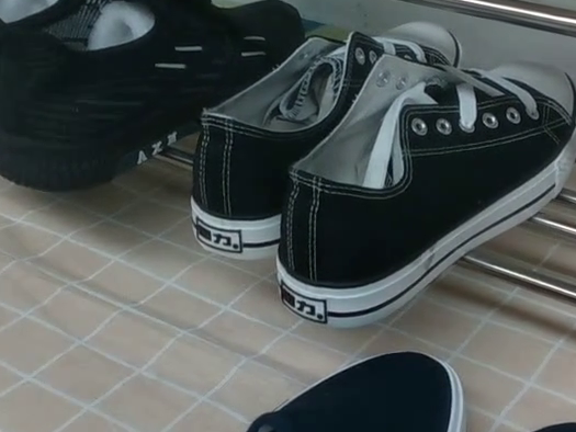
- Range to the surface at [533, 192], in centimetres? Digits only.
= 53.4
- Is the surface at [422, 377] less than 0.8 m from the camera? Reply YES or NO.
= YES
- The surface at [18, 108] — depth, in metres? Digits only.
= 0.600
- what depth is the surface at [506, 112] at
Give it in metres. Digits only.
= 0.522
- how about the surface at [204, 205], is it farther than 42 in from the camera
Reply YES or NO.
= NO
